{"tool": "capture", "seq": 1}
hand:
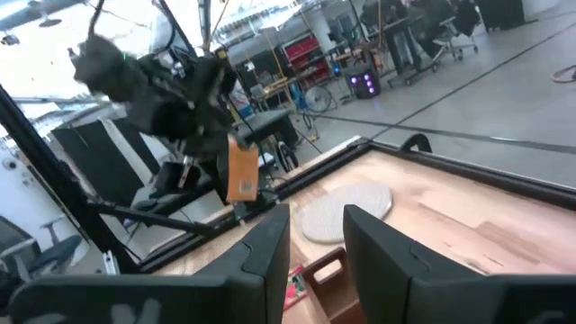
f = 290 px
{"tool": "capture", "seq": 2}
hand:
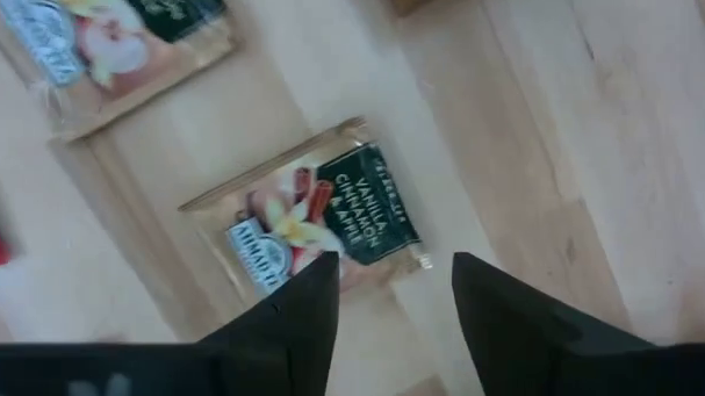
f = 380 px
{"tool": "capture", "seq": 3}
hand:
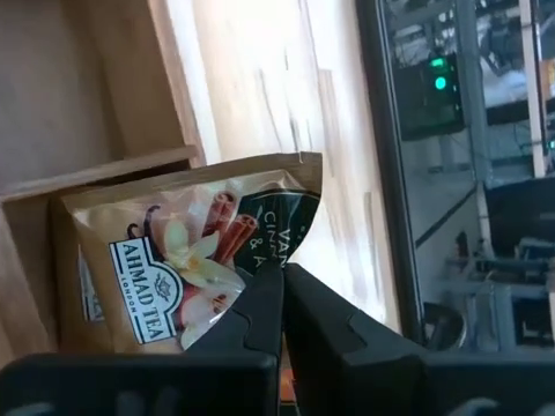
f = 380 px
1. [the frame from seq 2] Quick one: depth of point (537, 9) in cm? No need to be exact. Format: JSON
{"estimate_cm": 14}
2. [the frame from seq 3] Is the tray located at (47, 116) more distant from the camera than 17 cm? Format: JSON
{"estimate": false}
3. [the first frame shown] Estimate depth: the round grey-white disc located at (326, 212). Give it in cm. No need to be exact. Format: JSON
{"estimate_cm": 62}
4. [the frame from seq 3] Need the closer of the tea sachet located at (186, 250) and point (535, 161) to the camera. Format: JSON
{"estimate": "tea sachet located at (186, 250)"}
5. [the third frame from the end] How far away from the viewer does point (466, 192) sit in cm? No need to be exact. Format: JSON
{"estimate_cm": 49}
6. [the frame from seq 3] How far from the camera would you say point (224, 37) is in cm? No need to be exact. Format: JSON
{"estimate_cm": 22}
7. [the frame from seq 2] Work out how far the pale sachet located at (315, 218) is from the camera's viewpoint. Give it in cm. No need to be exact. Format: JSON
{"estimate_cm": 14}
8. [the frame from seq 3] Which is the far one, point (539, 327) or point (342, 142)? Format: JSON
{"estimate": "point (539, 327)"}
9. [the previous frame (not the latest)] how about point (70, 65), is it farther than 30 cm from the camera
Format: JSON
{"estimate": false}
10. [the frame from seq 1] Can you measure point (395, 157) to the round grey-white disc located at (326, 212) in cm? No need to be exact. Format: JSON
{"estimate_cm": 24}
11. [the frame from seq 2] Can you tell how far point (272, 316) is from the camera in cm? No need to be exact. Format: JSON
{"estimate_cm": 7}
